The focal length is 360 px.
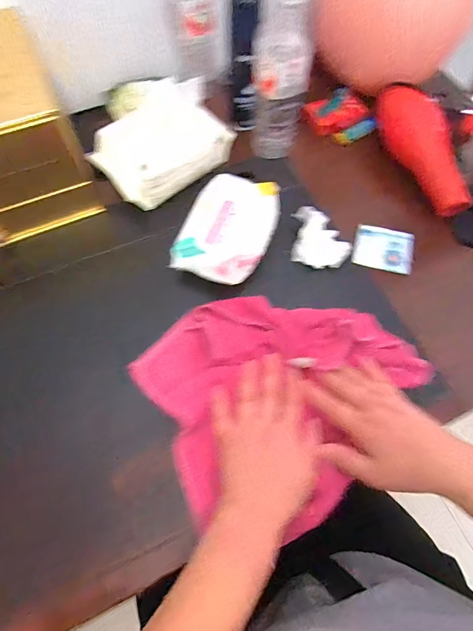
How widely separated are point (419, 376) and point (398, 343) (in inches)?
1.85

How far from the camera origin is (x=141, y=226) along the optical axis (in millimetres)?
577

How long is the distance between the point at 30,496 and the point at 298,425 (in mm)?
495

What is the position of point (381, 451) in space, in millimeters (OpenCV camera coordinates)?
(145, 136, 364)

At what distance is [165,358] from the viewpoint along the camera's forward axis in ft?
1.42

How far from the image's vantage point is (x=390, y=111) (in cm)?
55.2

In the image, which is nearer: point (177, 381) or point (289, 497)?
point (289, 497)

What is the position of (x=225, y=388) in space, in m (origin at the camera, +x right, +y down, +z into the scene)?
(-0.012, 0.083, 0.417)

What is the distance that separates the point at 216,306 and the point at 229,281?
36 mm

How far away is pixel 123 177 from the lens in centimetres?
50.3

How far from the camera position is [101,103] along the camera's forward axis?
0.61 meters

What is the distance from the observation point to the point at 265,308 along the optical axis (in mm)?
465

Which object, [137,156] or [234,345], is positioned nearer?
[234,345]

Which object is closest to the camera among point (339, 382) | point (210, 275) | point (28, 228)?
point (339, 382)

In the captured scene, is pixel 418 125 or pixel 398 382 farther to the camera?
pixel 418 125

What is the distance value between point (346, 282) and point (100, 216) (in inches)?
15.06

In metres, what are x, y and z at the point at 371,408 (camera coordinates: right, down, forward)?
(0.143, 0.098, 0.384)

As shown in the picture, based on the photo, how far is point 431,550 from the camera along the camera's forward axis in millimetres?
560

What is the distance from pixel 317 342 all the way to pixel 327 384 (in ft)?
0.17

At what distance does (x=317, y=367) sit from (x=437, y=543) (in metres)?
0.38

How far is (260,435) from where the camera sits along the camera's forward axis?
0.39 meters

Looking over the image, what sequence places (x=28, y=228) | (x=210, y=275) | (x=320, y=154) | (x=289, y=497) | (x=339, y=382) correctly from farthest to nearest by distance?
1. (x=320, y=154)
2. (x=28, y=228)
3. (x=210, y=275)
4. (x=339, y=382)
5. (x=289, y=497)

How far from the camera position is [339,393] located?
401 mm
